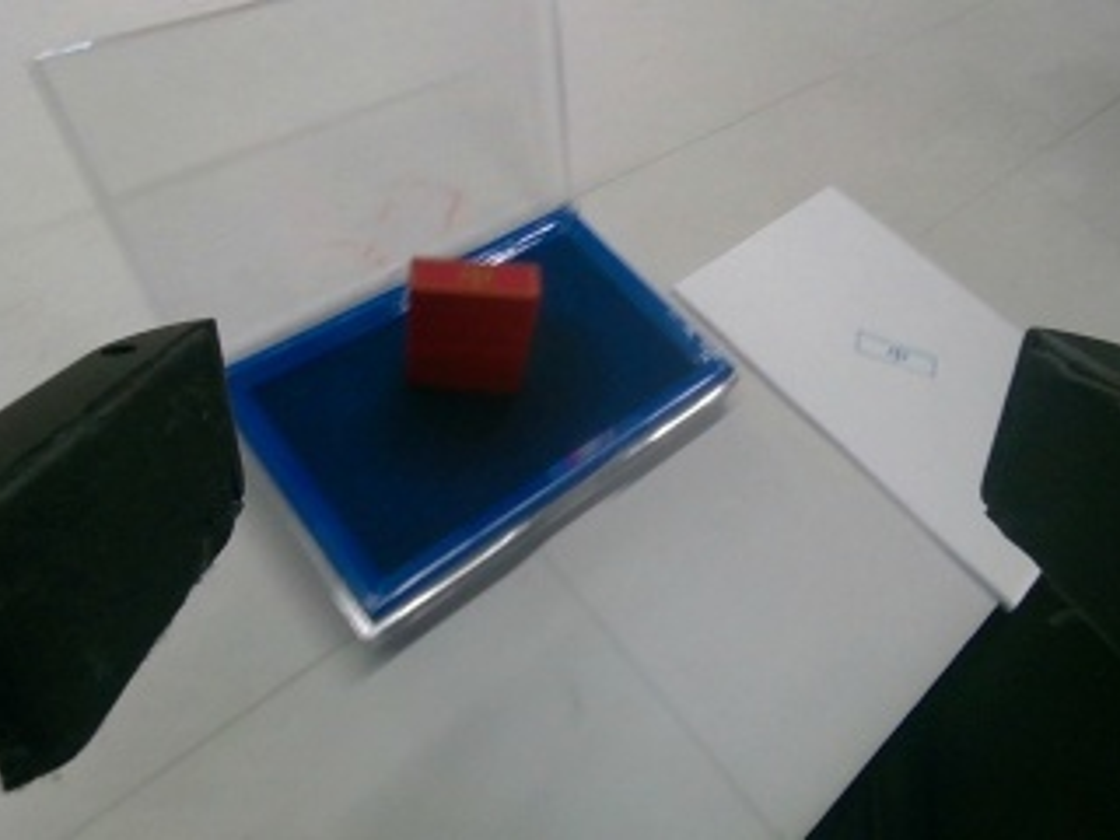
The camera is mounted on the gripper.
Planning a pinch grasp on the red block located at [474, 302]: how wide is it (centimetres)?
3.2 centimetres

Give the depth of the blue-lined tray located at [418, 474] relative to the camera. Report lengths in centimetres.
20.3 centimetres

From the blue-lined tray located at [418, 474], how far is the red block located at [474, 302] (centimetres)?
4.9 centimetres

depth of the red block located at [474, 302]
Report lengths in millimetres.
191 millimetres

